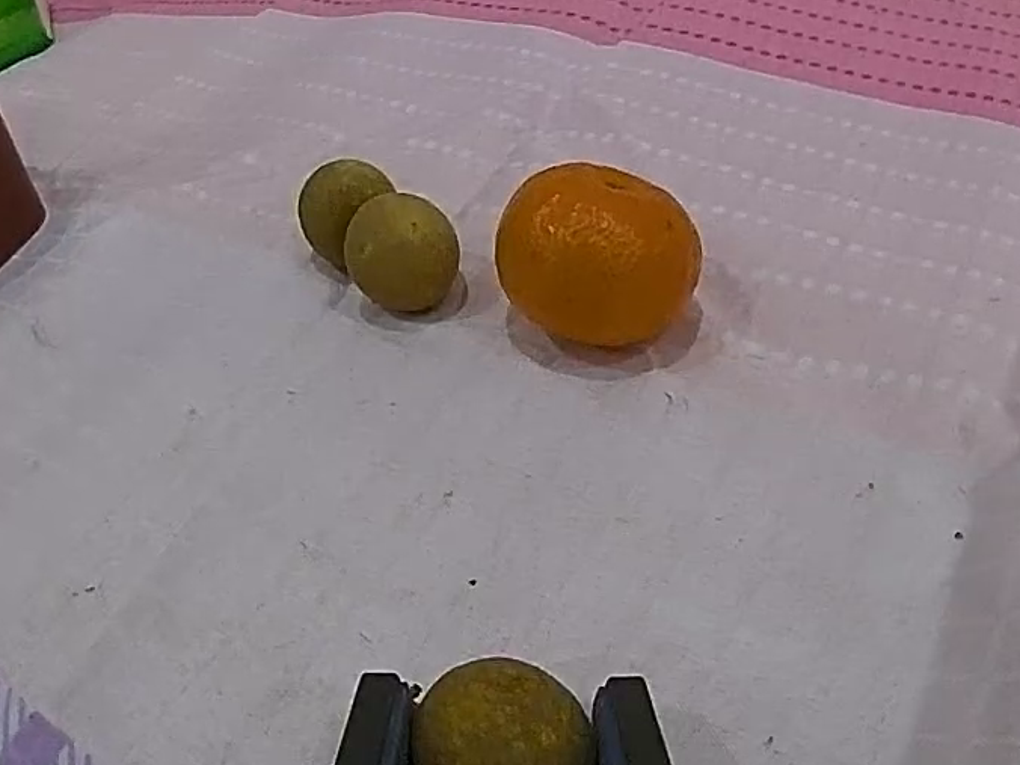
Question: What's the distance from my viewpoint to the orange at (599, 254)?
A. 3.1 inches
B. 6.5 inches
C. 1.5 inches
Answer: B. 6.5 inches

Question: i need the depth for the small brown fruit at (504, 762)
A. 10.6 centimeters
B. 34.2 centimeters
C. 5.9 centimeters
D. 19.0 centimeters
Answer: A. 10.6 centimeters

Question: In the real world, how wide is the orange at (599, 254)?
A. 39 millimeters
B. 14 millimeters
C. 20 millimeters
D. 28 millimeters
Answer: A. 39 millimeters

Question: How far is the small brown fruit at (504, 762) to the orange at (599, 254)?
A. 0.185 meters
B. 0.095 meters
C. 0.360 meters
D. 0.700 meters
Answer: B. 0.095 meters

